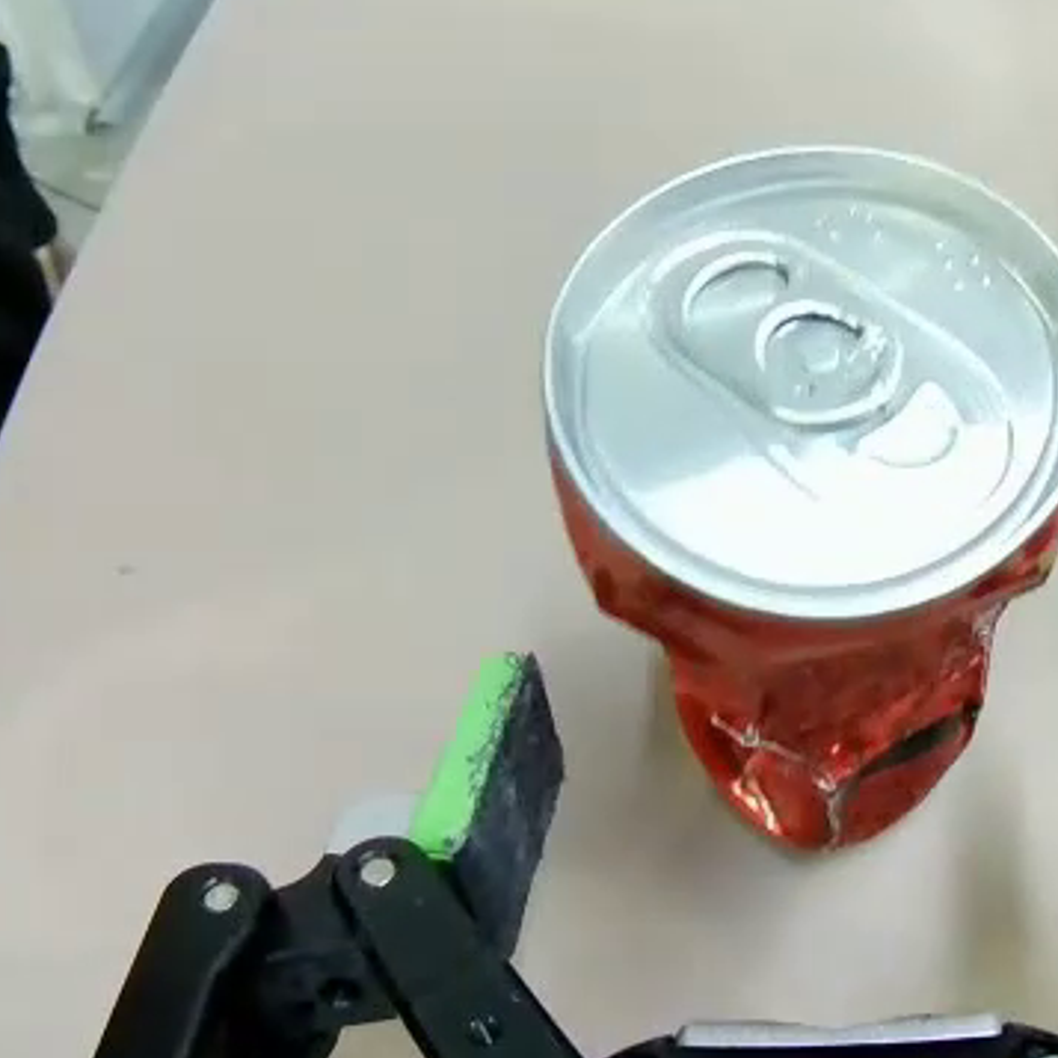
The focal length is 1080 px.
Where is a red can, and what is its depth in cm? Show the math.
Pixel: (819, 383)
Edge pixels: (547, 355), (1035, 585)
Size in the image = √((1035 - 547)² + (585 - 355)²) = 539 px
Actual size ≈ 4.9 cm
Depth = focal length · actual size / size in the image = 1080 · 4.9 / 539 = 9.8 cm
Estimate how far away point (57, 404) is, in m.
0.234
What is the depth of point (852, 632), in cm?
8.5
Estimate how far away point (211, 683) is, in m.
0.196
